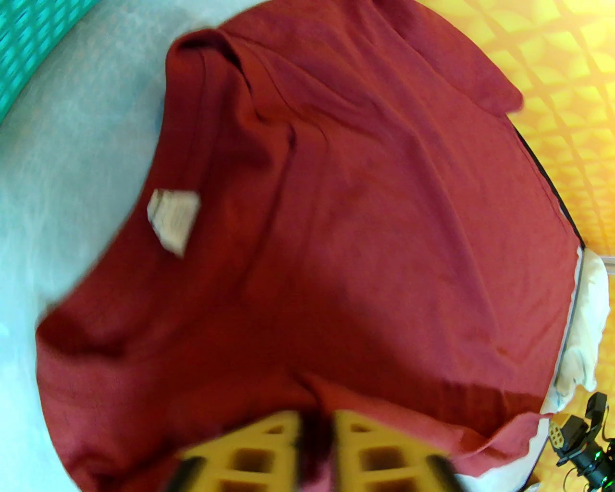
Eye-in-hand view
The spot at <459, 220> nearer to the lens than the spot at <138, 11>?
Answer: no
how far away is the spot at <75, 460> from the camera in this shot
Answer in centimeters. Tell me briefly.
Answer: It's roughly 8.9 cm from the lens.
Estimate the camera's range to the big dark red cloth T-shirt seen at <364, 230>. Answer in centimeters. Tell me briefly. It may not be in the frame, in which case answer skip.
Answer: 18.8 cm.
